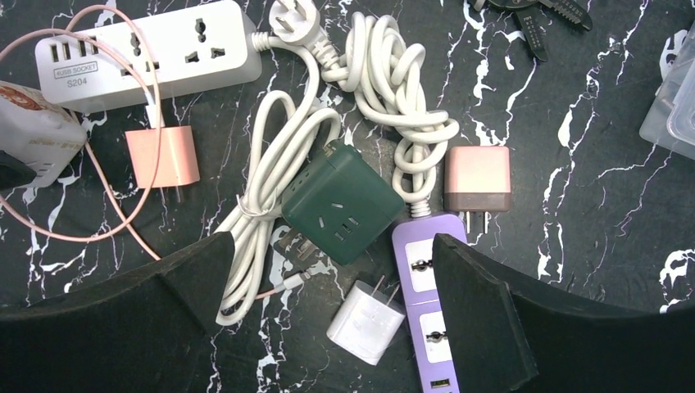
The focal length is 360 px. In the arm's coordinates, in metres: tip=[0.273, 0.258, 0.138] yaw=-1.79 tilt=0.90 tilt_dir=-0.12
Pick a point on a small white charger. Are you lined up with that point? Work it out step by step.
Small white charger: pixel (370, 315)
Where the gripper would land if lowered straight down: (346, 231)
Error right in the picture ≈ 0.011 m
Error up in the picture ≈ -0.060 m
Picture right, in the arm's axes = (cos(yaw), sin(yaw)) = (cos(-1.79), sin(-1.79)) = (-0.217, -0.976)
Picture up, in the arm's axes = (-sin(yaw), cos(yaw)) = (0.976, -0.217)
Move = error right · picture right + error up · picture up = 0.011 · (-0.217, -0.976) + (-0.060) · (0.976, -0.217) = (-0.061, 0.002) m
Target = tip + move = (0.273, 0.258) + (-0.061, 0.002) = (0.212, 0.260) m
Length of the move = √((-0.061)² + 0.002²) = 0.061 m
Lined up (within 0.02 m)? 0.061 ≥ 0.02, so no
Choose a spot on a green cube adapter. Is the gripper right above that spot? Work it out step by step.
Green cube adapter: pixel (343, 205)
Where the gripper would land if lowered straight down: (346, 231)
Error right in the picture ≈ -0.002 m
Error up in the picture ≈ 0.016 m
Picture right, in the arm's axes = (cos(yaw), sin(yaw)) = (cos(-1.79), sin(-1.79)) = (-0.217, -0.976)
Picture up, in the arm's axes = (-sin(yaw), cos(yaw)) = (0.976, -0.217)
Move = error right · picture right + error up · picture up = -0.002 · (-0.217, -0.976) + 0.016 · (0.976, -0.217) = (0.016, -0.002) m
Target = tip + move = (0.273, 0.258) + (0.016, -0.002) = (0.289, 0.256) m
Length of the move = √(0.016² + (-0.002)²) = 0.016 m
Lined up (within 0.02 m)? 0.016 < 0.02, so yes
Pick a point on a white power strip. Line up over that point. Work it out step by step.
White power strip: pixel (206, 57)
Where the gripper would land if lowered straight down: (346, 231)
Error right in the picture ≈ -0.102 m
Error up in the picture ≈ 0.121 m
Picture right, in the arm's axes = (cos(yaw), sin(yaw)) = (cos(-1.79), sin(-1.79)) = (-0.217, -0.976)
Picture up, in the arm's axes = (-sin(yaw), cos(yaw)) = (0.976, -0.217)
Move = error right · picture right + error up · picture up = -0.102 · (-0.217, -0.976) + 0.121 · (0.976, -0.217) = (0.140, 0.073) m
Target = tip + move = (0.273, 0.258) + (0.140, 0.073) = (0.413, 0.331) m
Length of the move = √(0.140² + 0.073²) = 0.158 m
Lined up before the move (within 0.02 m)? 0.158 ≥ 0.02, so no
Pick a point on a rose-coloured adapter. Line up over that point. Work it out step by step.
Rose-coloured adapter: pixel (479, 171)
Where the gripper would land if lowered straight down: (346, 231)
Error right in the picture ≈ 0.086 m
Error up in the picture ≈ 0.039 m
Picture right, in the arm's axes = (cos(yaw), sin(yaw)) = (cos(-1.79), sin(-1.79)) = (-0.217, -0.976)
Picture up, in the arm's axes = (-sin(yaw), cos(yaw)) = (0.976, -0.217)
Move = error right · picture right + error up · picture up = 0.086 · (-0.217, -0.976) + 0.039 · (0.976, -0.217) = (0.019, -0.092) m
Target = tip + move = (0.273, 0.258) + (0.019, -0.092) = (0.292, 0.166) m
Length of the move = √(0.019² + (-0.092)²) = 0.094 m
Lined up before the move (within 0.02 m)? 0.094 ≥ 0.02, so no
